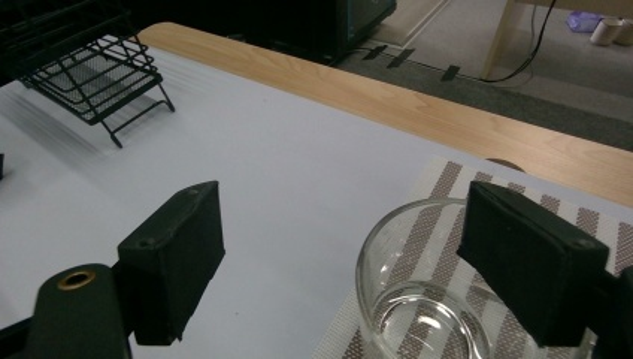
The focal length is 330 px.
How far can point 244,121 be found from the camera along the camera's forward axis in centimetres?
31.2

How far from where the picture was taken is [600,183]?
10.22 inches

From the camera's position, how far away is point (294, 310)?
195 millimetres

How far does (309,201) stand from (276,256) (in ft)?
0.163

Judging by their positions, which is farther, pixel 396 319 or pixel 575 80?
pixel 575 80

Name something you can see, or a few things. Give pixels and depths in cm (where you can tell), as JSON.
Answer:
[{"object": "small clear glass", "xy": [418, 314]}, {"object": "striped placemat", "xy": [450, 183], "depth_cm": 24.5}, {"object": "black wire rack", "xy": [91, 78]}]

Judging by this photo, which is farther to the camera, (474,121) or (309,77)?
(309,77)

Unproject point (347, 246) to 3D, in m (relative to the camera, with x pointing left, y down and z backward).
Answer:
(-0.021, 0.045, -0.219)

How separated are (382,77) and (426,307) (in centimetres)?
140.0

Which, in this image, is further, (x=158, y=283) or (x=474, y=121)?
(x=474, y=121)

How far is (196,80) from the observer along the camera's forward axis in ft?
1.202

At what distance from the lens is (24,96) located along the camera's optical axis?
37.5cm

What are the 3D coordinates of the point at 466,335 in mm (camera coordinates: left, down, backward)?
(-81, 84, -174)

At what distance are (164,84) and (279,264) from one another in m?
0.266

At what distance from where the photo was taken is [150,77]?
330 millimetres

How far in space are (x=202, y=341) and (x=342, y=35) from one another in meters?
1.465

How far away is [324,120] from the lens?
304mm

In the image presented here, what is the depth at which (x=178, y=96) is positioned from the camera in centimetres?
34.8
